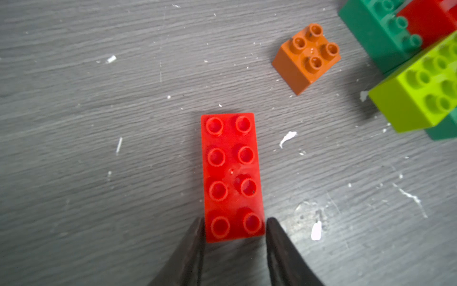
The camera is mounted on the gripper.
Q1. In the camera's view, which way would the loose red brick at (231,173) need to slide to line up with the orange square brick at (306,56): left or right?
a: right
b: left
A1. a: right

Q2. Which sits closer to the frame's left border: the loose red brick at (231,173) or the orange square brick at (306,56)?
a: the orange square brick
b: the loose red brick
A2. b: the loose red brick

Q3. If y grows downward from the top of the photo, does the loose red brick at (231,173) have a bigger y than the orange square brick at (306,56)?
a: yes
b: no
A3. a: yes

